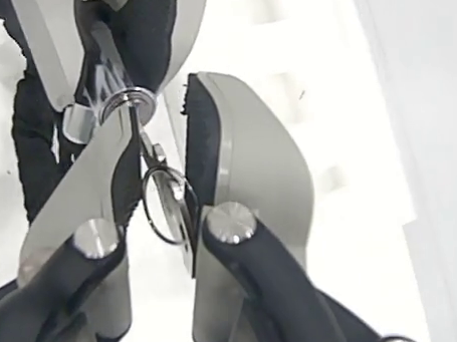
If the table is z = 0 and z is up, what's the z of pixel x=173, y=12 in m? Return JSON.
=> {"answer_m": 0.258}
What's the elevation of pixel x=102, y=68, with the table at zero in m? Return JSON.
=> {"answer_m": 0.245}
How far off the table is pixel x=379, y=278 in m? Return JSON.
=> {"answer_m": 0.000}
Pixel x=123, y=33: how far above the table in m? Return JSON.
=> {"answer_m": 0.243}
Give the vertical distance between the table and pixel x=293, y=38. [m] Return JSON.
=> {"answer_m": 0.028}
